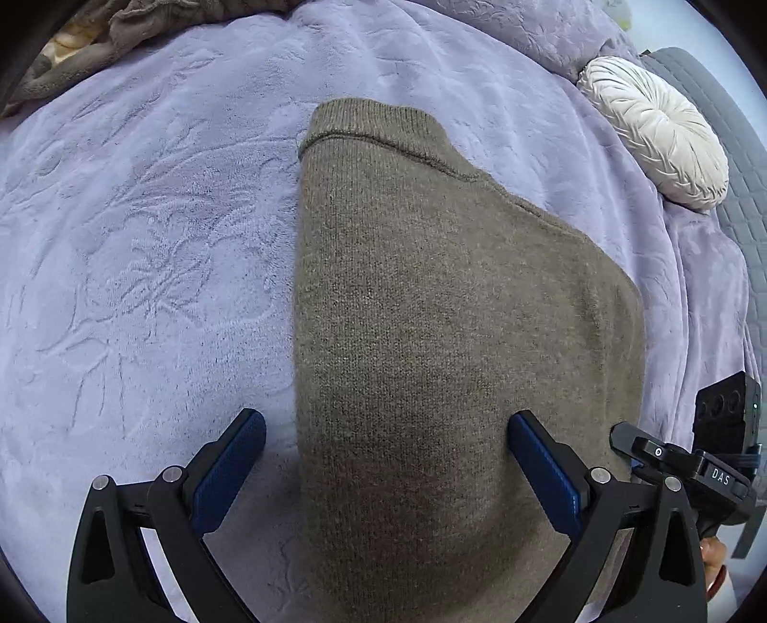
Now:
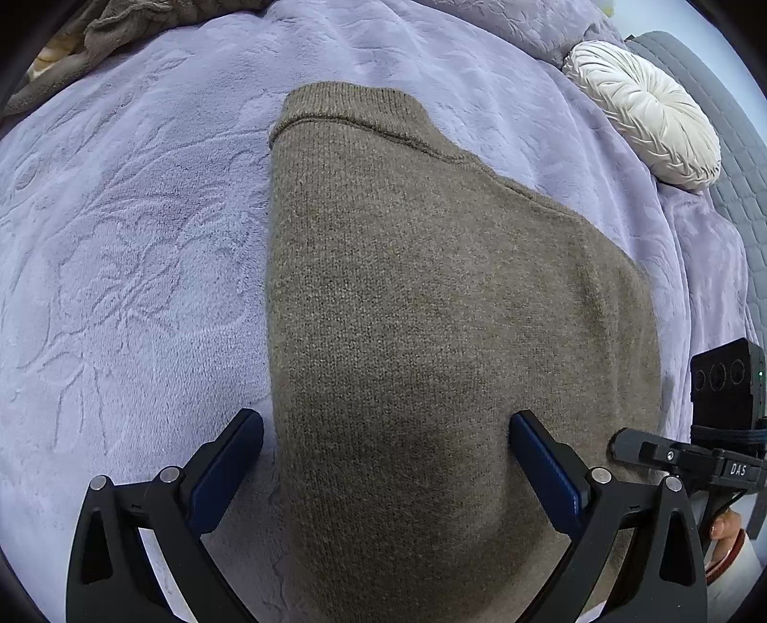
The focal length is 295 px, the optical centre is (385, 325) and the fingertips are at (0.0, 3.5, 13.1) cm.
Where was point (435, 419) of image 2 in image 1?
[442, 415]
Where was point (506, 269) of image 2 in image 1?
[516, 281]
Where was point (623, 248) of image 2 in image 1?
[623, 267]
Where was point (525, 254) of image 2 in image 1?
[533, 268]
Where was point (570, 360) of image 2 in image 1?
[569, 368]
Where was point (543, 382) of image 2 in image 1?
[548, 387]
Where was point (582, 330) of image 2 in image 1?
[580, 342]
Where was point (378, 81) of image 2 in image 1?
[401, 95]
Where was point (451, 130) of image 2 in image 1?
[467, 147]
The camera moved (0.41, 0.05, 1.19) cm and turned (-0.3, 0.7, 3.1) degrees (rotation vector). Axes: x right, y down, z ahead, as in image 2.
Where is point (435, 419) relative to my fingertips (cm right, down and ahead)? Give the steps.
Match in image 1: (442, 415)
Lens distortion: small
With the camera's turn undone = (442, 415) rotated by (0.3, -0.7, -3.1) degrees = (443, 410)
Shift in y = 410 − 419 = -9 px, too small to triangulate
Depth ≈ 8.9 cm
Right of the camera ≈ 1.6 cm
Down from the camera ≈ 3.0 cm
From the fingertips = (right, down, depth) − fingertips = (1.6, 3.0, 8.9) − (0.0, 3.5, 13.1) = (1.6, -0.5, -4.2) cm
Between the fingers? maybe
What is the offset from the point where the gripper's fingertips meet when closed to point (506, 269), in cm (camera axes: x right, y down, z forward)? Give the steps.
Match in image 1: (516, 281)
Lens distortion: small
With the camera's turn undone = (516, 281) rotated by (0.3, -0.7, -3.1) degrees = (509, 273)
Shift in y = 273 − 269 = 4 px, too small to triangulate
Depth ≈ 11.7 cm
Right of the camera ≈ 5.2 cm
Down from the camera ≈ -2.4 cm
From the fingertips = (right, down, depth) − fingertips = (5.2, -2.4, 11.7) − (0.0, 3.5, 13.1) = (5.2, -5.9, -1.4) cm
Between the fingers? no
